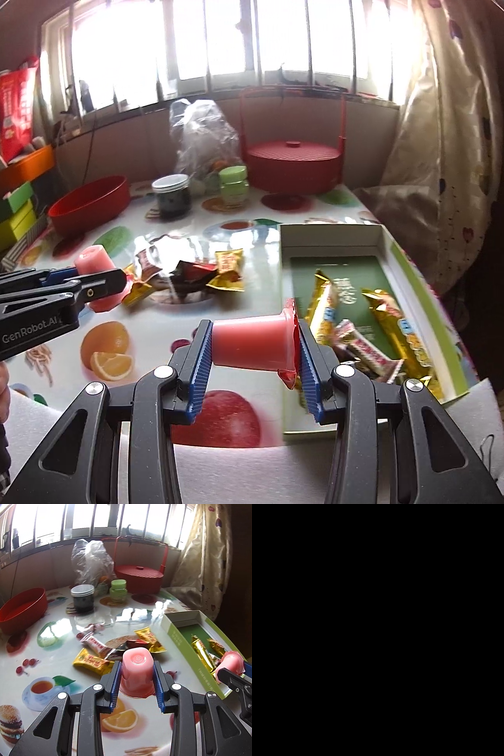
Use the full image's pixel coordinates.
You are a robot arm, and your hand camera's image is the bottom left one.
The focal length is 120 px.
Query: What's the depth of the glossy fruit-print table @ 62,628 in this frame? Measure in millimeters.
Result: roughly 276 millimeters
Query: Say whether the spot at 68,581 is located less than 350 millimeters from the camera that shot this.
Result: no
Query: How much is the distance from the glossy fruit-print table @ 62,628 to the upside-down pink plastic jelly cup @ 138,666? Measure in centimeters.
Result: roughly 25.3 centimeters
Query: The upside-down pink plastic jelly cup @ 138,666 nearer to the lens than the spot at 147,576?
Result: yes
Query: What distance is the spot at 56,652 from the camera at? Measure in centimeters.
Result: roughly 22.1 centimeters
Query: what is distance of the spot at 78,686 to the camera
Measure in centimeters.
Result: roughly 17.4 centimeters
